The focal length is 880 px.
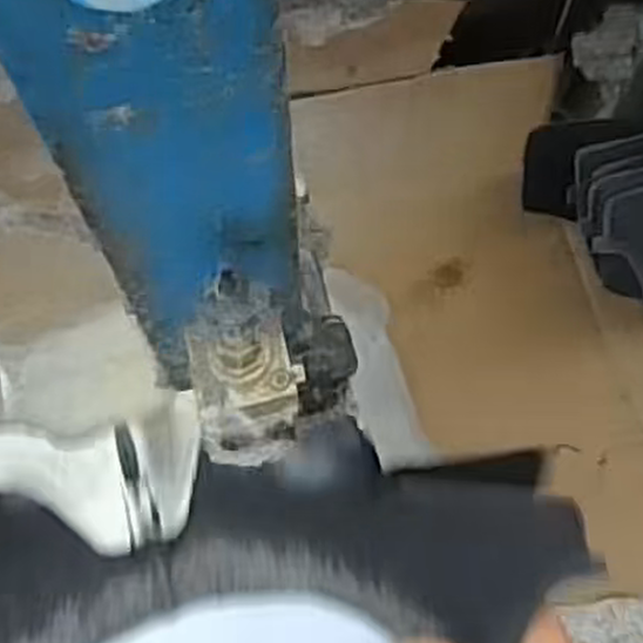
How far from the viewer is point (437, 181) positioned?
0.733 m

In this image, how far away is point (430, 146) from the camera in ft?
2.385

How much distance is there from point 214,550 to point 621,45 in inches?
17.03

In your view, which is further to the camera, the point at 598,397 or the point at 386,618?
the point at 598,397

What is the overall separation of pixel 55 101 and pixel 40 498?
306mm

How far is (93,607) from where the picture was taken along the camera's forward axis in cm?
42.9

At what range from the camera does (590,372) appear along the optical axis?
70.8 centimetres

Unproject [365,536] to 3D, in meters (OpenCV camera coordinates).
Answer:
(0.018, 0.095, 0.413)

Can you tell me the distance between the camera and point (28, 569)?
434 mm

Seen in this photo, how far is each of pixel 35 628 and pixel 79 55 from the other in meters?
0.328

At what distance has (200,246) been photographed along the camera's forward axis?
0.267 meters

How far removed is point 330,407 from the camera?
0.384 metres

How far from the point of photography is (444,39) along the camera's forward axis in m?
0.619

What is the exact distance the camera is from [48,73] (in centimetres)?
17.6

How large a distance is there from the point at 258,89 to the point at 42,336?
0.551m

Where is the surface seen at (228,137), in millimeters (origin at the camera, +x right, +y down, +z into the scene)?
(-23, -46, 214)

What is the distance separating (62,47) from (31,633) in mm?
331

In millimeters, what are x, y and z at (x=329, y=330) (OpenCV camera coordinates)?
(2, 2, 355)

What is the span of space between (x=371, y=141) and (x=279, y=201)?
0.491 metres
